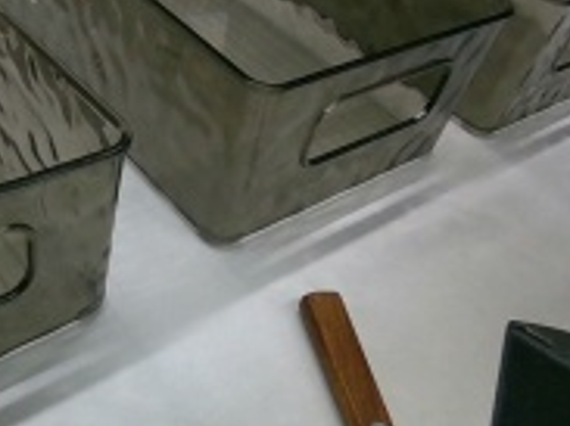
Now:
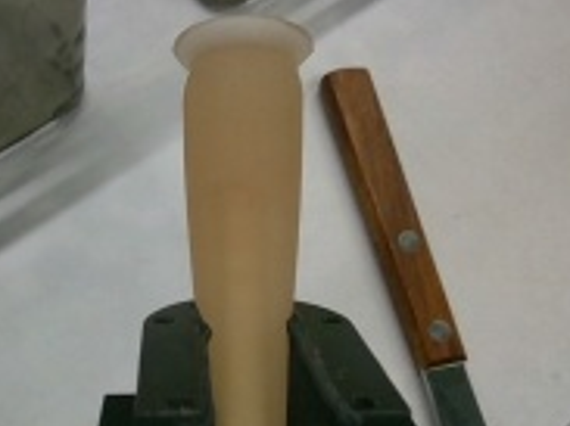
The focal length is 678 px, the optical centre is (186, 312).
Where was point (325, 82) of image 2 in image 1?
[304, 301]
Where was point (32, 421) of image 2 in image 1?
out of view
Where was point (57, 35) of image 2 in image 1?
[85, 253]
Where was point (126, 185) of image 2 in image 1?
[133, 374]
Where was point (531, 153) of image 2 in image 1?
[483, 366]
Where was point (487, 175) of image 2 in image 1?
[447, 382]
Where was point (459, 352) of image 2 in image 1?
out of view
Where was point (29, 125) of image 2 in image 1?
[56, 321]
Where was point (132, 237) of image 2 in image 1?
[136, 418]
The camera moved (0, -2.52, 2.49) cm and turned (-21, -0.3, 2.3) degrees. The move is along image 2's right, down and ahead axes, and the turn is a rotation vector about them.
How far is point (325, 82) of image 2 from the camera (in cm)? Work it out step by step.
Match in image 1: (304, 301)
Lens distortion: small
Corrected for the turn = (304, 301) rotated by (21, 0.3, -2.3) degrees = (311, 34)
Disparity in y = 34 - 82 = -48 px
Pixels from centre = 34 - 312 = -278 px
Depth = (focal length * move down - pixels from centre * move ahead) / disparity = (678 * (-2.52) - (-278) * 2.49) / (-48) = (-1708.56 - (-692.22)) / (-48) = -1016.34 / (-48) = 21.2 cm
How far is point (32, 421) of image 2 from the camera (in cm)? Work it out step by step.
Match in image 1: out of view, so can't triangulate
Depth by eye: about 17.7 cm
